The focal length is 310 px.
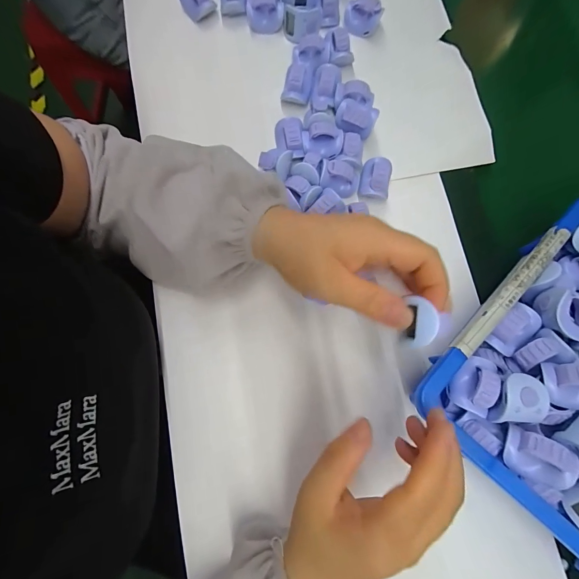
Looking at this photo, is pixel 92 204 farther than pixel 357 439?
Yes

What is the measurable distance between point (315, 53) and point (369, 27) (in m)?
0.076

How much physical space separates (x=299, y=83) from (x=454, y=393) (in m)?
0.321

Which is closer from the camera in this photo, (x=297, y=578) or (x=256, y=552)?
(x=297, y=578)

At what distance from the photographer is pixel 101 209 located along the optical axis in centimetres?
25.3

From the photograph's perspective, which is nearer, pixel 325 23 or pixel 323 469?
pixel 323 469

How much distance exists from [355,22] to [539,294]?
0.341 metres

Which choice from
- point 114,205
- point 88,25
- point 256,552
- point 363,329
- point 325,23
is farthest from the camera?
point 88,25

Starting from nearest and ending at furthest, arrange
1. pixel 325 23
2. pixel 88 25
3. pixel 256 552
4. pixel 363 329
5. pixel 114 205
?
pixel 256 552 < pixel 114 205 < pixel 363 329 < pixel 325 23 < pixel 88 25

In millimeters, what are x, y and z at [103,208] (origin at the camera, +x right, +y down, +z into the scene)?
(-148, -64, 252)

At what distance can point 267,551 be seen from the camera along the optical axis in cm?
22.0

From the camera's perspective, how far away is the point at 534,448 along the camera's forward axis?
205 millimetres

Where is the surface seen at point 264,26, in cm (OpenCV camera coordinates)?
(-2.8, -29.7, 35.9)

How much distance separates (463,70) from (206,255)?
36.8 cm

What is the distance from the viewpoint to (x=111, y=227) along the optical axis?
0.264m

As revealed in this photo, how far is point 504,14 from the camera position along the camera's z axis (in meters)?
1.369

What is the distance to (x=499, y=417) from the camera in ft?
0.714

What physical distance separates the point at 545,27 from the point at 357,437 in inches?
78.99

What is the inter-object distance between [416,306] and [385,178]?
165 mm

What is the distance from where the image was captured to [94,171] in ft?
0.817

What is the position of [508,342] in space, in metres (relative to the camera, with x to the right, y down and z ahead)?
(0.173, 0.042, 0.245)

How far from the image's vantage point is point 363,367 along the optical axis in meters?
0.294

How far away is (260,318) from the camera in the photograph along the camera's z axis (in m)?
0.306
